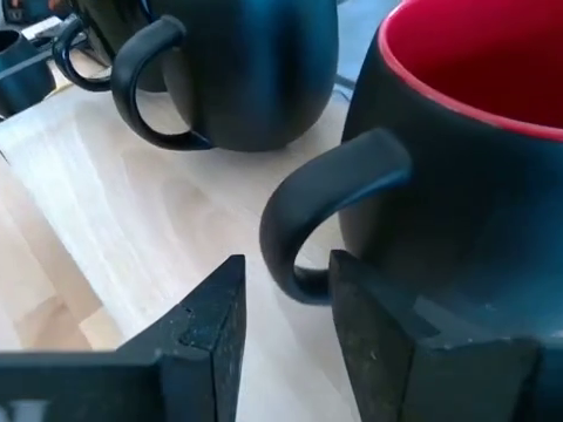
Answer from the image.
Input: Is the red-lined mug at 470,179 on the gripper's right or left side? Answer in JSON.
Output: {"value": "right"}
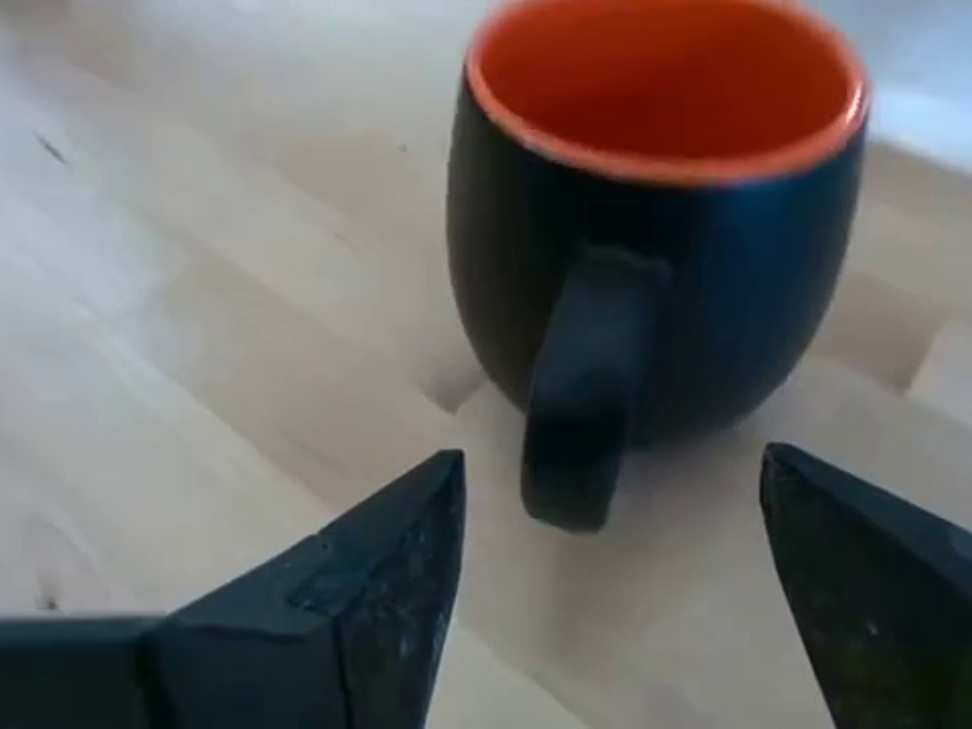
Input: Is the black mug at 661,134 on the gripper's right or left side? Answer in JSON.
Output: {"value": "right"}
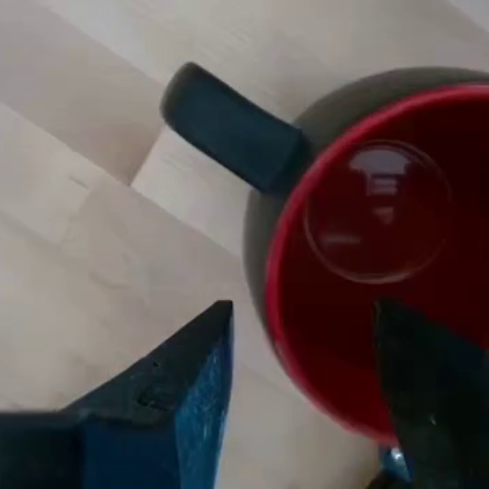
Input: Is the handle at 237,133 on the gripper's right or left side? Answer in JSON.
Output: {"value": "left"}
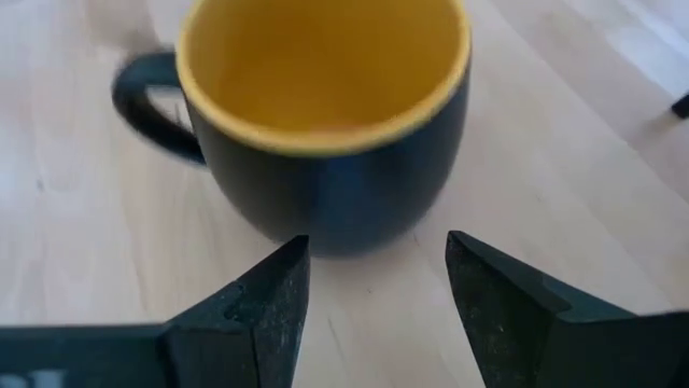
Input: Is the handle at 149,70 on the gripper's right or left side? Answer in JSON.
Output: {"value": "left"}
